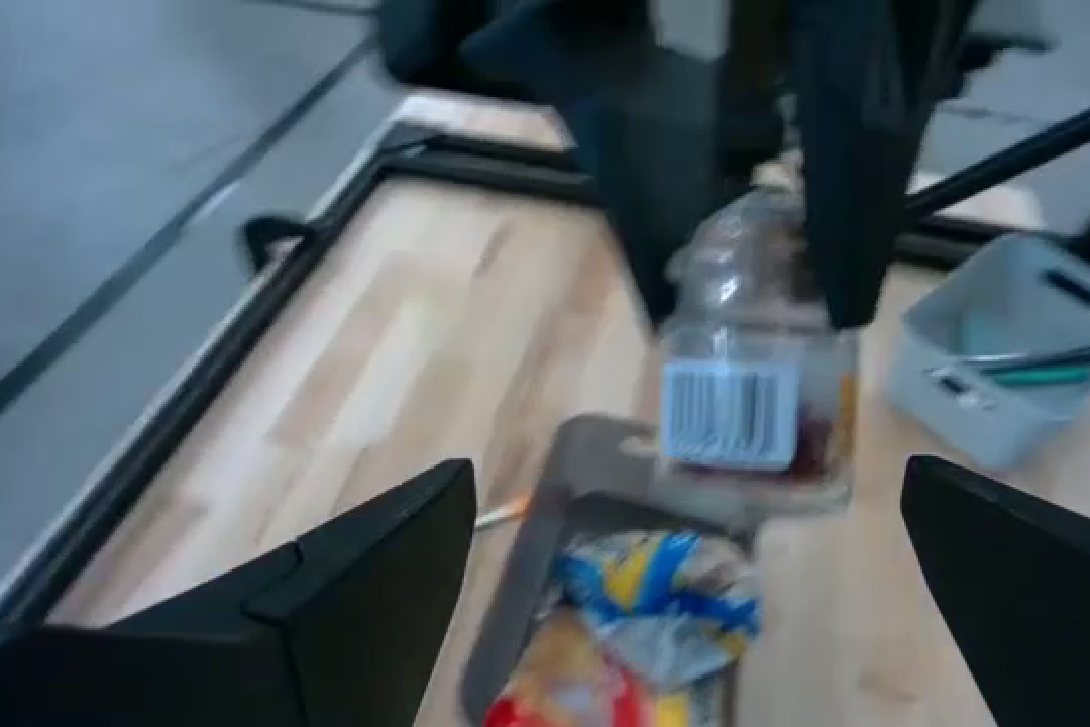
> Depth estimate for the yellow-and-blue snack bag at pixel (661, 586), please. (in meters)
Roughly 0.327 m
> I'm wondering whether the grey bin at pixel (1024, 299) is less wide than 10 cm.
No
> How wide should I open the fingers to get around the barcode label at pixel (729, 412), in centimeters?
Roughly 1.8 cm
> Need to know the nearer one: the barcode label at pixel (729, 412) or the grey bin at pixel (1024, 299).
The barcode label
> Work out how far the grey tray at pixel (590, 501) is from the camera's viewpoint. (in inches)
Roughly 18.4 in
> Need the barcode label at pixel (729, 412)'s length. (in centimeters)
Roughly 2.5 cm
